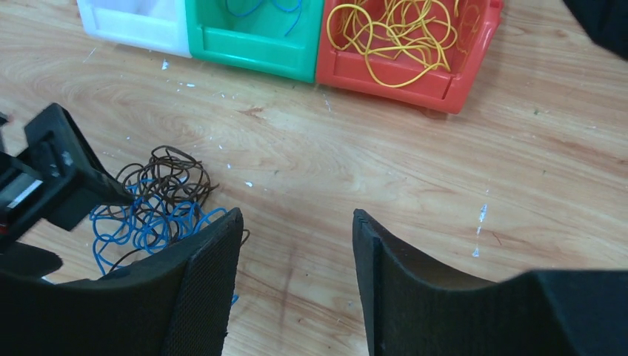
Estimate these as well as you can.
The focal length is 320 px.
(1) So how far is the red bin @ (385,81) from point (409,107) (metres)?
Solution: It's about 0.045 m.
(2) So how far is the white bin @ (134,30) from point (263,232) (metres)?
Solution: It's about 0.228 m.
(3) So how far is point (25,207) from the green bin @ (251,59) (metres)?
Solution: It's about 0.201 m.
